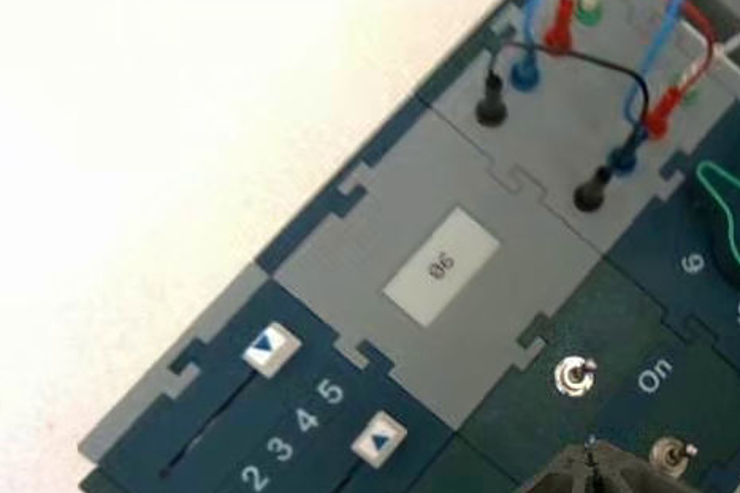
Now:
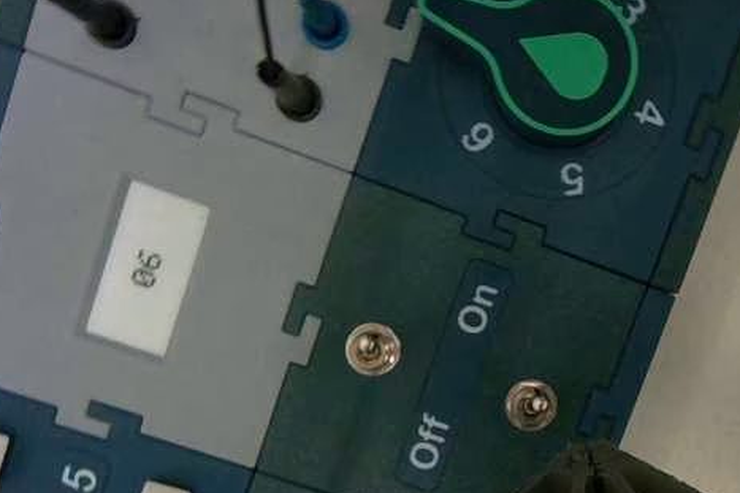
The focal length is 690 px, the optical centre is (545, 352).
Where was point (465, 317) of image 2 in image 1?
[644, 378]
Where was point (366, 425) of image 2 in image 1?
[548, 429]
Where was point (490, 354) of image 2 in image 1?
[653, 410]
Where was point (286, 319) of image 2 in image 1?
[522, 334]
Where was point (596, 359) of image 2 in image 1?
[723, 441]
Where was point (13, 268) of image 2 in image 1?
[356, 232]
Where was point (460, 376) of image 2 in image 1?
[625, 418]
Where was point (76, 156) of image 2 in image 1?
[431, 179]
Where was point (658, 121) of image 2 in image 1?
out of view
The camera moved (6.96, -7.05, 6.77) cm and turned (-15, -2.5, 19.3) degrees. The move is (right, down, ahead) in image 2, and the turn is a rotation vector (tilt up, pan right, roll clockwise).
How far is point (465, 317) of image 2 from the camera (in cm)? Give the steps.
Same point in image 1: (644, 378)
Lens distortion: small
With the camera's turn undone = (644, 378) rotated by (15, 2.5, -19.3) degrees = (650, 156)
Shift in x = 650 - 465 = 185 px
Pixels from centre = 650 - 545 = 105 px
Depth = (focal length × move right - pixels from centre × move ahead) / shift = (690 × 6.96 - 105 × 6.77) / 185 = (4802.4 - 710.85) / 185 = 4091.55 / 185 = 22.1 cm
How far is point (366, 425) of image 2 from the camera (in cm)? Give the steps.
Same point in image 1: (548, 429)
Lens distortion: small
With the camera's turn undone = (548, 429) rotated by (15, 2.5, -19.3) degrees = (573, 240)
Shift in x = 573 - 366 = 207 px
Pixels from centre = 573 - 545 = 28 px
Depth = (focal length × move right - pixels from centre × move ahead) / shift = (690 × 6.96 - 28 × 6.77) / 207 = (4802.4 - 189.56) / 207 = 4612.84 / 207 = 22.3 cm
